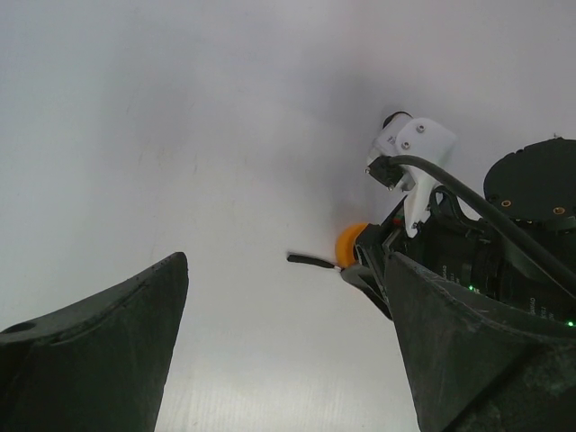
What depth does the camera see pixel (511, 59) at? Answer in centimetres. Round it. About 52 cm from the camera.
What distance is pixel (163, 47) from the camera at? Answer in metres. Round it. It's 0.33 m away.
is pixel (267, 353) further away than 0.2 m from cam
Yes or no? Yes
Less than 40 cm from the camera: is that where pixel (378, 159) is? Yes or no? Yes
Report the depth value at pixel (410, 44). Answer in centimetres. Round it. Roughly 45 cm from the viewpoint.
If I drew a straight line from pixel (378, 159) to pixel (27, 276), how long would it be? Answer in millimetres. Around 279 mm, point to point.
